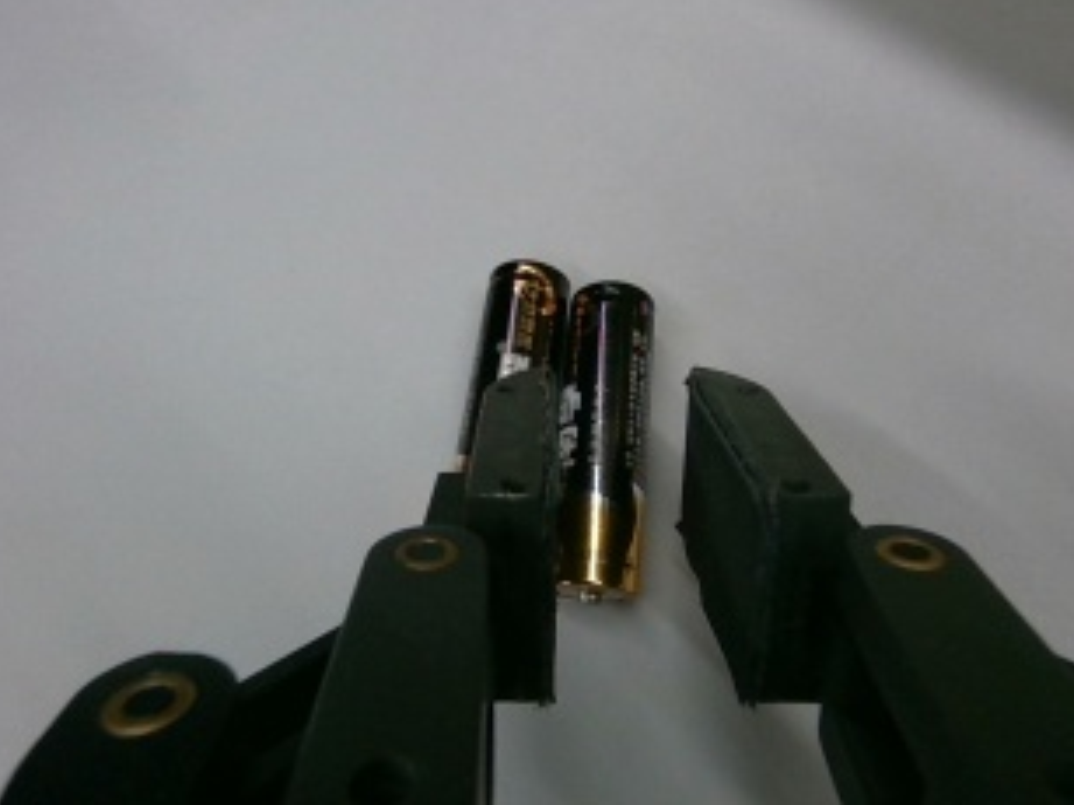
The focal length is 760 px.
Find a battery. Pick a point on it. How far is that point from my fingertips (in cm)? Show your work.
Where the fingertips would meet: at (614, 443), depth ≈ 11.2 cm
Battery: at (610, 334), depth ≈ 10.0 cm
Ahead = object depth - fingertip depth = 10.0 - 11.2 = -1.2 cm
Right of the fingertips ≈ -0.1 cm
Down from the fingertips ≈ -1.5 cm
Distance = sqrt(ahead^2 + right^2 + down^2) = sqrt((-1.2)^2 + (-0.1)^2 + (-1.5)^2) = 1.9 cm
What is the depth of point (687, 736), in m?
0.10
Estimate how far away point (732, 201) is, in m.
0.14
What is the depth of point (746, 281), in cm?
13.3
